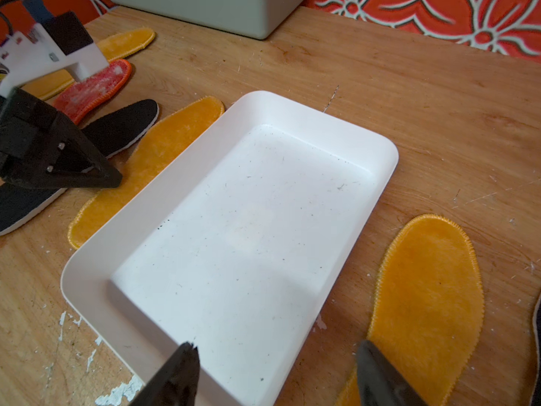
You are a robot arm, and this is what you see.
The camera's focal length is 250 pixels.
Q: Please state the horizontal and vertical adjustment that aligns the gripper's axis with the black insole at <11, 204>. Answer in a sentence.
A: It's 11.6 inches left and 1.2 inches down in the gripper's frame.
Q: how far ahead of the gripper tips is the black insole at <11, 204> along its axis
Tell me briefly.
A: 7.3 inches in the pointing direction.
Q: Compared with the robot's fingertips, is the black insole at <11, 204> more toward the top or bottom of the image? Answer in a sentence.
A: The black insole at <11, 204> is nearer the top of the image than the robot's fingertips.
